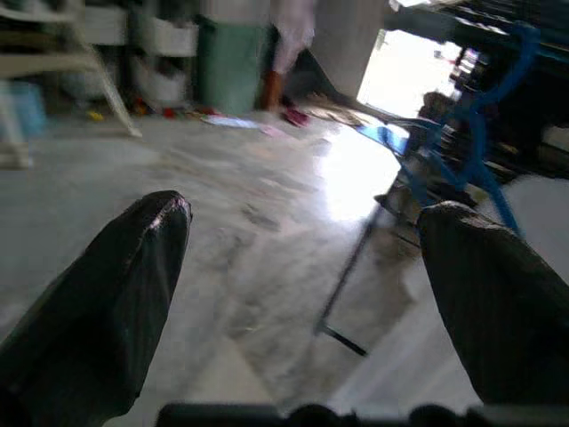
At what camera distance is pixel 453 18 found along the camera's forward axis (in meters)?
0.324

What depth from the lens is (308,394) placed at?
892mm

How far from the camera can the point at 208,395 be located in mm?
844

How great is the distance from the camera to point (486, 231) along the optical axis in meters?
0.077

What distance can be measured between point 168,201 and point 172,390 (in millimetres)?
885

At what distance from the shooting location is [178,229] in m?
0.090

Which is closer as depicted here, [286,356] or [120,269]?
[120,269]

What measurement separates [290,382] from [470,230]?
3.042 ft

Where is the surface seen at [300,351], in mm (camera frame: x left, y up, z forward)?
(-45, -376, 978)

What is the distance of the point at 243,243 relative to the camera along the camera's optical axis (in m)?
1.278

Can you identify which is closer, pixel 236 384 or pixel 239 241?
pixel 236 384

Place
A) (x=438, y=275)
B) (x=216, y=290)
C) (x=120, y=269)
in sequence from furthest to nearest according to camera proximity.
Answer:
(x=216, y=290)
(x=438, y=275)
(x=120, y=269)

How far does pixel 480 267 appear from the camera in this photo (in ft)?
0.239

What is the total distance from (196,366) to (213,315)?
0.503 feet

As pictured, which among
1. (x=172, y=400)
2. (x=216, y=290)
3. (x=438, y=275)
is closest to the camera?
(x=438, y=275)

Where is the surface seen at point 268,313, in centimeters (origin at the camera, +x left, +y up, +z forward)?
(4.7, -29.4, 105.4)

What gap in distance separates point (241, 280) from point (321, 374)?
14.43 inches

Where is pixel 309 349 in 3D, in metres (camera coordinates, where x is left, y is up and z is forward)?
(-0.070, -0.373, 0.989)

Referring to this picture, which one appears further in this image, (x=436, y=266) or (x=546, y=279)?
(x=436, y=266)

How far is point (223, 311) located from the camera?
1.027 metres

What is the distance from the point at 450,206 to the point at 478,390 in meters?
0.043

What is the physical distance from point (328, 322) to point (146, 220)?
1.062 metres

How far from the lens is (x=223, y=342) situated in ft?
3.117
